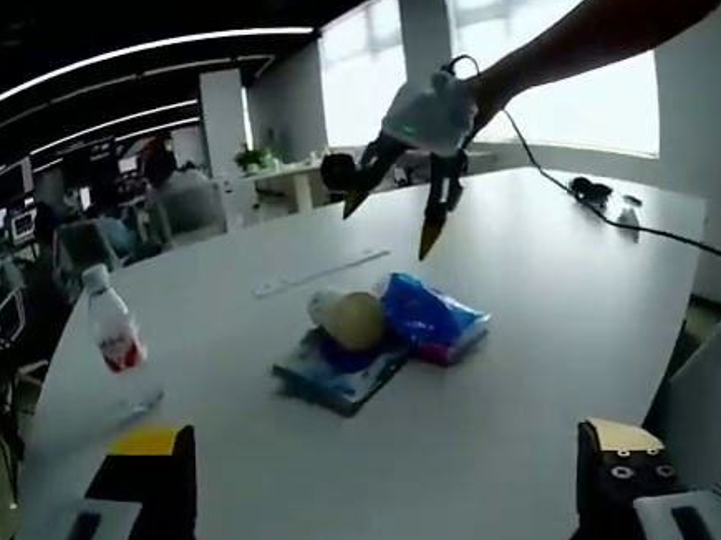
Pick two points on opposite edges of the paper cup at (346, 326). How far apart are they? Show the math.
Physical size ≈ 6.3 cm
Endpoints: (346, 292), (346, 348)
Apparent size = 348 − 292 = 56 px
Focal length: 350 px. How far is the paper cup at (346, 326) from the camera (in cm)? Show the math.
Distance = focal length × physical size ÷ apparent size = 350 × 6.3 ÷ 56 = 39.4 cm
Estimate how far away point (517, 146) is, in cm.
246.1
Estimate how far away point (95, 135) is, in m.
4.274
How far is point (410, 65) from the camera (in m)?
3.057
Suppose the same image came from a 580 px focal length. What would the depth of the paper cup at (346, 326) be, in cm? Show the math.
Distance = focal length × physical size ÷ apparent size = 580 × 6.3 ÷ 56 = 65.2 cm
